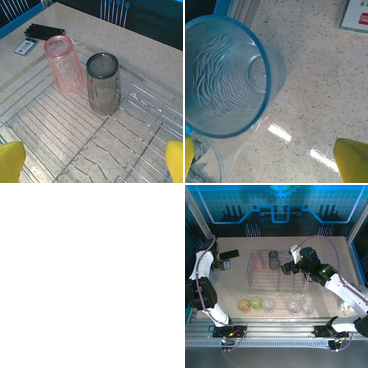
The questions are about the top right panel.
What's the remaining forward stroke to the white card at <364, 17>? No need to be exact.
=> ~12cm
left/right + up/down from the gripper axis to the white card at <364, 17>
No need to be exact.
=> right 12cm / up 7cm
